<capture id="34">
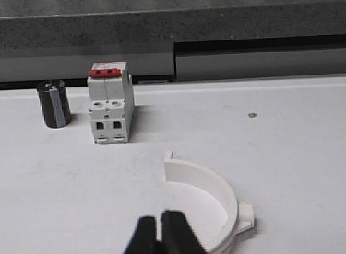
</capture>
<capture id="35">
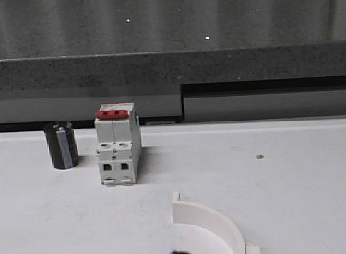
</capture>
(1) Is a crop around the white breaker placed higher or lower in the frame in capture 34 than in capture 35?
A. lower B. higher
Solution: B
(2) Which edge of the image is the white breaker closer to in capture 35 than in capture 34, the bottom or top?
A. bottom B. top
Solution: A
